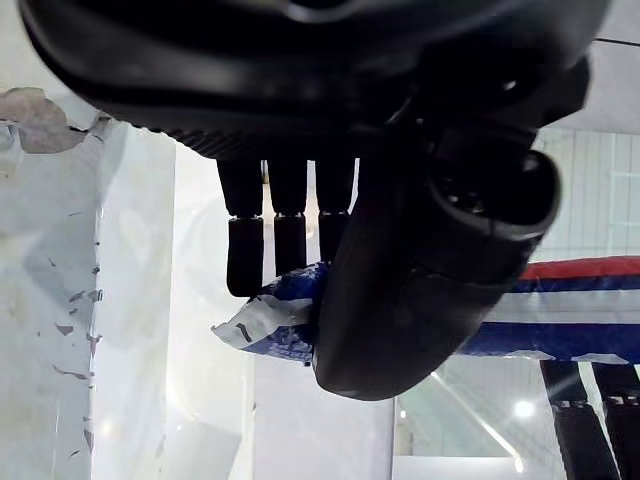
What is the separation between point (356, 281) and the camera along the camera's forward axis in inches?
2.50

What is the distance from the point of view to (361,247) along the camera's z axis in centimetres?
6.0

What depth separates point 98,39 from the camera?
42 millimetres

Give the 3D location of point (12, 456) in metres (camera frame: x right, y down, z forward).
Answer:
(-0.152, 0.096, 0.137)

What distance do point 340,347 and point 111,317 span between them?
14.1 cm

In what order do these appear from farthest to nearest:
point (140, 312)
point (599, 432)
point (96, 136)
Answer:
point (140, 312) → point (96, 136) → point (599, 432)

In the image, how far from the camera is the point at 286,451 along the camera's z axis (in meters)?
0.64

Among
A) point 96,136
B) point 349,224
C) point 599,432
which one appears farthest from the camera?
point 96,136

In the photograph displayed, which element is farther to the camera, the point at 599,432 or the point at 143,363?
the point at 143,363

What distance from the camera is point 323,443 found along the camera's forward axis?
25.49 inches

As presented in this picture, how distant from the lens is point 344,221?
0.437 feet

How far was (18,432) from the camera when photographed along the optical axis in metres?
0.14

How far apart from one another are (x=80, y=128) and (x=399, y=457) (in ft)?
2.56

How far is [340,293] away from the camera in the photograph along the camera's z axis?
71 mm

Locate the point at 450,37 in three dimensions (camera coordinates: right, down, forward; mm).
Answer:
(16, -29, 41)

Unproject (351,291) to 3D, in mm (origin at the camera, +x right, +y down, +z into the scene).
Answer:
(4, 9, 66)

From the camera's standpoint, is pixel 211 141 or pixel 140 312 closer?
pixel 211 141

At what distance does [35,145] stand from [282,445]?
2.215ft

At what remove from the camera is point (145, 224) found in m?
0.19

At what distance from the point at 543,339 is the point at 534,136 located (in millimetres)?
65

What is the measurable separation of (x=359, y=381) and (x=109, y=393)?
0.15 metres

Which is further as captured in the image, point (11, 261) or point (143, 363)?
point (143, 363)
